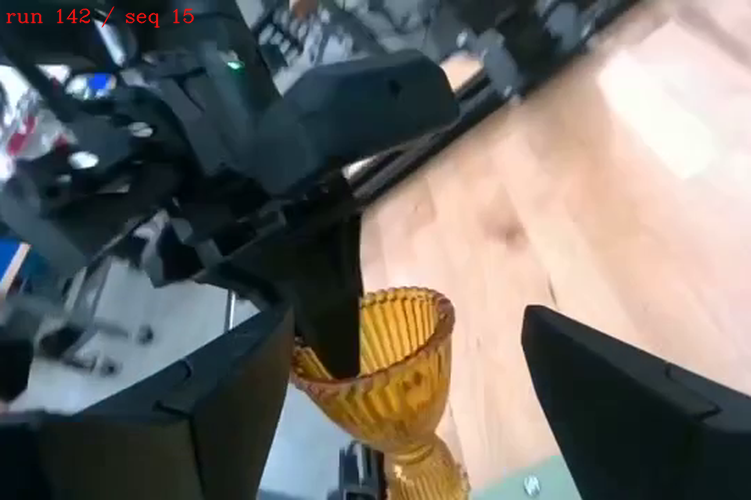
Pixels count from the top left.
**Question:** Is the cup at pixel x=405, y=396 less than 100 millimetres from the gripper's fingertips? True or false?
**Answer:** true

